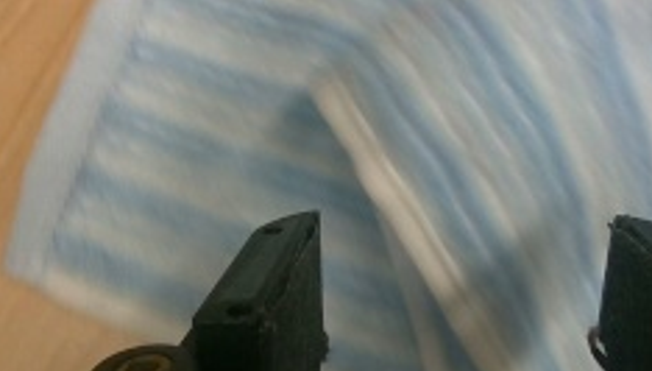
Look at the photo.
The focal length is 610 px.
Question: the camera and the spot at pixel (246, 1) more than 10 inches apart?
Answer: no

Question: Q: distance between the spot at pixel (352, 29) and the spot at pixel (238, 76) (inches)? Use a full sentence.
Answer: Measured point to point, the spot at pixel (352, 29) and the spot at pixel (238, 76) are 1.3 inches apart.

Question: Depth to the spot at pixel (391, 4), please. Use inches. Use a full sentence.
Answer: The range from the camera to the spot at pixel (391, 4) is 6.4 inches.

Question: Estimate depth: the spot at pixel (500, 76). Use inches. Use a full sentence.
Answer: From the lens, the spot at pixel (500, 76) is about 6.0 inches away.

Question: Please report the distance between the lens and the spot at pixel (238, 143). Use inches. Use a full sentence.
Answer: The spot at pixel (238, 143) has a depth from the camera of 6.5 inches.

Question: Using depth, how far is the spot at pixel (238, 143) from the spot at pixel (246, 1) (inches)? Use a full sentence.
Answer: distance from the spot at pixel (238, 143) to the spot at pixel (246, 1) is roughly 1.5 inches

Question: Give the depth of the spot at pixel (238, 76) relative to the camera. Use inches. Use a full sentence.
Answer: The distance between the lens and the spot at pixel (238, 76) is 6.6 inches.

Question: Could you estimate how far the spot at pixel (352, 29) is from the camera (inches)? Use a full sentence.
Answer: The camera sees the spot at pixel (352, 29) at a depth of 6.4 inches.

